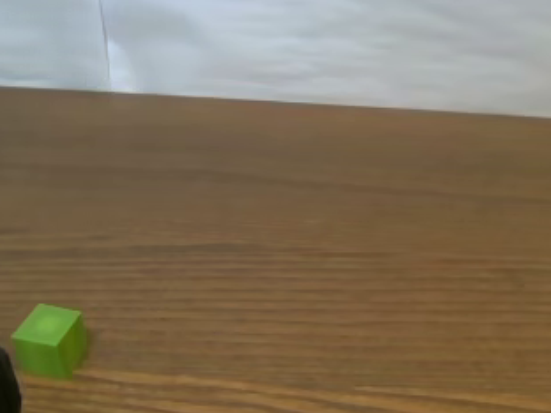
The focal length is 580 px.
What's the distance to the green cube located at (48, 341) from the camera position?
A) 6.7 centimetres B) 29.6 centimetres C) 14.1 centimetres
B

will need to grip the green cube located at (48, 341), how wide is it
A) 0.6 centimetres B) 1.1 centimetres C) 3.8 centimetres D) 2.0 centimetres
C

